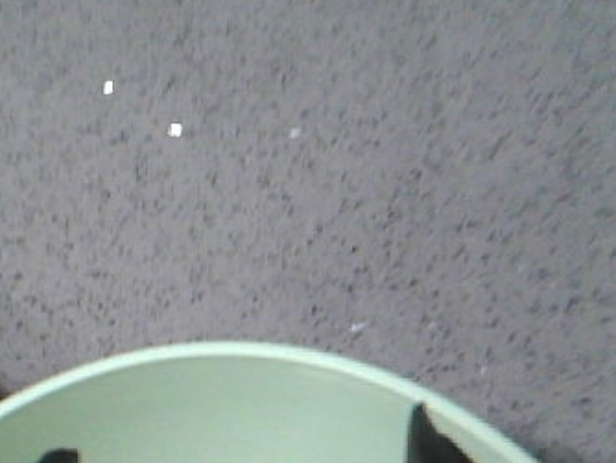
Estimate the camera's range to pixel (294, 109).
I'd estimate 15.2 inches.
What's the distance between pixel (294, 109) and pixel (283, 34)?
I'd say 1.8 inches.
If you stretched a string from pixel (272, 290) straight to pixel (130, 233), how long would it be?
2.7 inches
Say the depth of pixel (596, 438).
I'd estimate 11.3 inches.
How far off is pixel (130, 233) from whoever took this picture?
It's 14.3 inches away.
Relative to the camera, is pixel (283, 34) farther off than pixel (332, 224)? Yes or no?
yes
Find the depth of pixel (155, 200).
That's 14.6 inches.
Estimate the camera's range to pixel (272, 290).
Maybe 13.2 inches.
